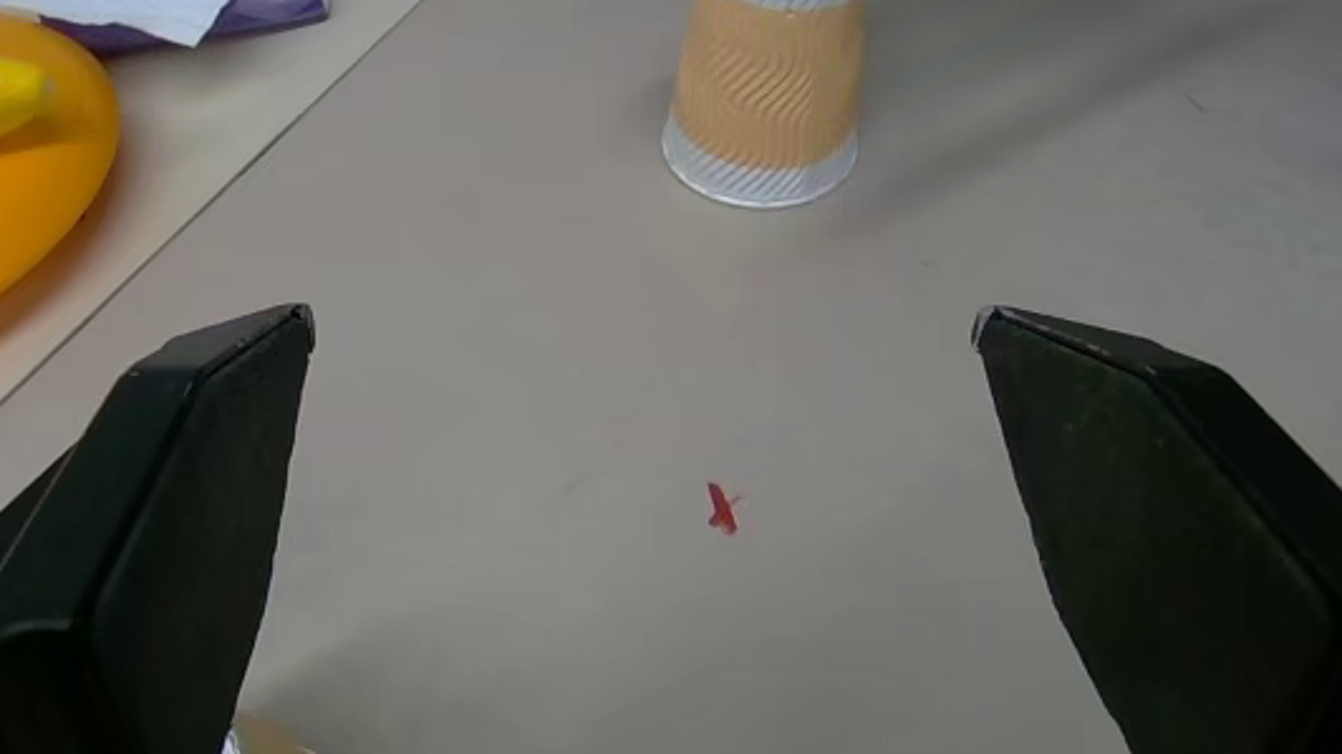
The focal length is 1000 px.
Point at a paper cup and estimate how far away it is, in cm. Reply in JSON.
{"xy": [768, 87], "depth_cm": 31.9}
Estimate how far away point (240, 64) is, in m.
0.42
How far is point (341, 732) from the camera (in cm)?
24.4
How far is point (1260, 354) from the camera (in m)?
0.30
